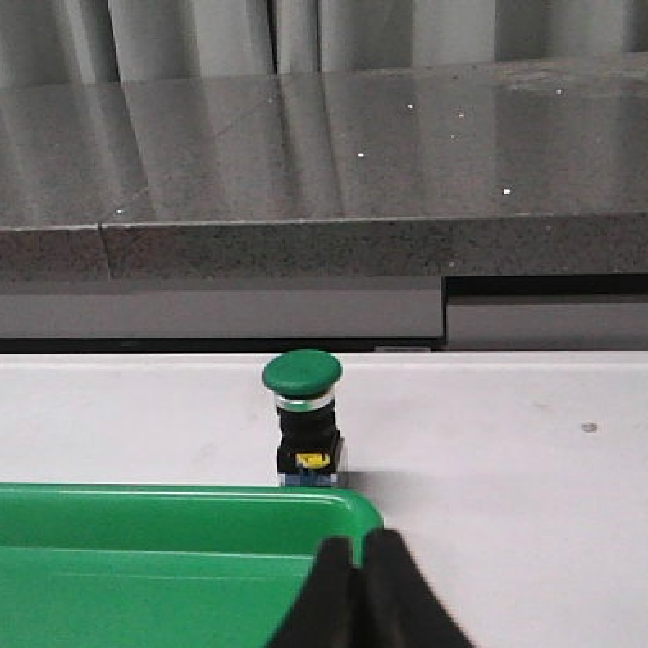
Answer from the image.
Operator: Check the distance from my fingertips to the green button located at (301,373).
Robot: About 271mm.
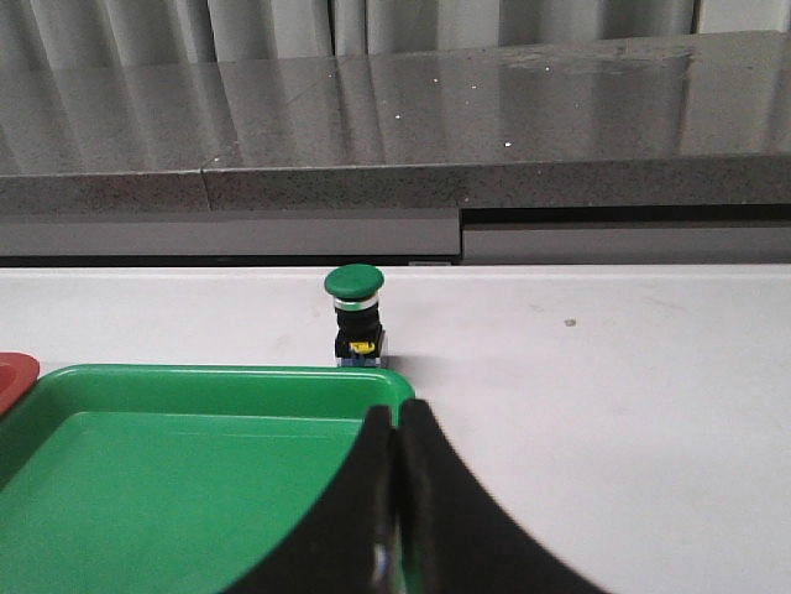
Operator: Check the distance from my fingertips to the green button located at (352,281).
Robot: About 271mm.
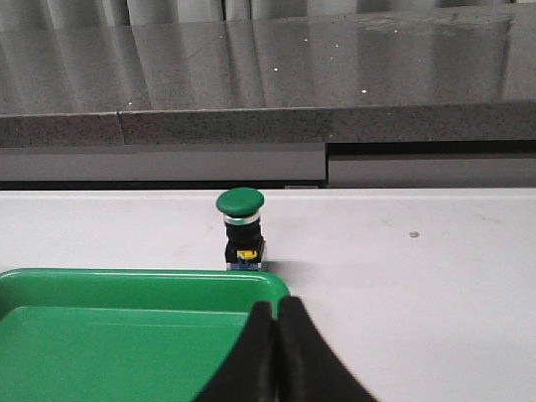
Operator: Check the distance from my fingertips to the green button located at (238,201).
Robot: About 271mm.
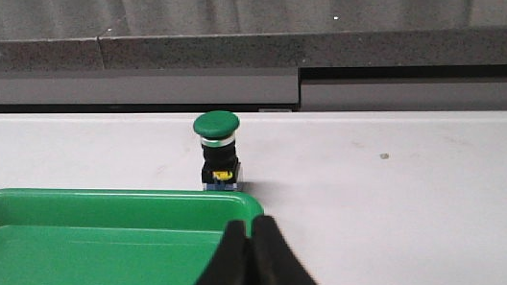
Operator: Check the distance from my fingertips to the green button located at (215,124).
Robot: About 270mm.
